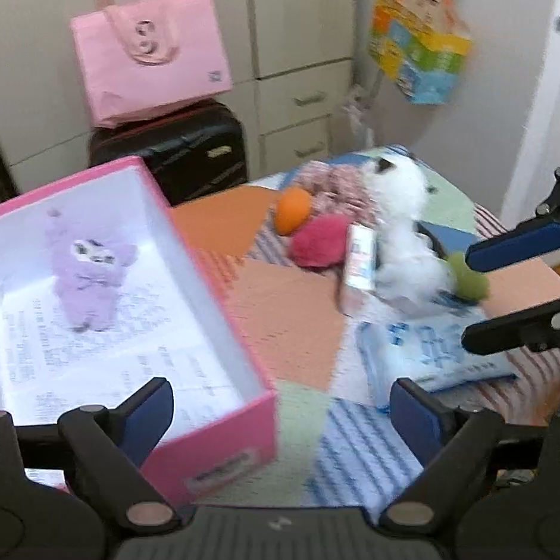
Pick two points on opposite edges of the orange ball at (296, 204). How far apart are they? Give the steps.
True size ≈ 5.0 cm
Endpoints: (274, 227), (309, 192)
Size in pixels = √((309 - 274)² + (227 - 192)²) = 49 px
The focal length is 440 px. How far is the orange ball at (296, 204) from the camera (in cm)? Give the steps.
Distance from the camera = focal length · true size / size in pixels = 440 · 5.0 / 49 = 44.9 cm
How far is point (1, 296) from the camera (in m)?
0.40
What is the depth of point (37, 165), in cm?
94.4
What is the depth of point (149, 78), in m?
0.84
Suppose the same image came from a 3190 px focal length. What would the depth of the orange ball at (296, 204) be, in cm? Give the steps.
Distance from the camera = focal length · true size / size in pixels = 3190 · 5.0 / 49 = 325.5 cm
